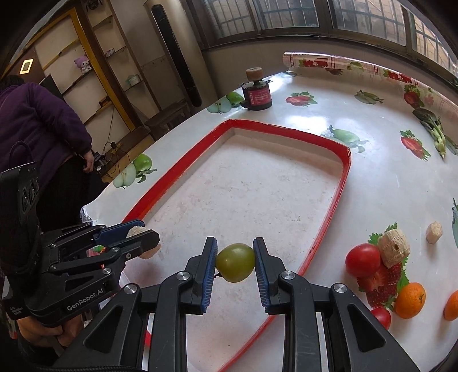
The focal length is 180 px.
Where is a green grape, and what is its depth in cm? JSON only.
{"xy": [236, 260], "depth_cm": 10.5}
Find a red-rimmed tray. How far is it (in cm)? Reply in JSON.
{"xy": [156, 193], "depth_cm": 23.0}
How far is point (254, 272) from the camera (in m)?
0.155
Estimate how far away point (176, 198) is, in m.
0.241
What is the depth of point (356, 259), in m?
0.115
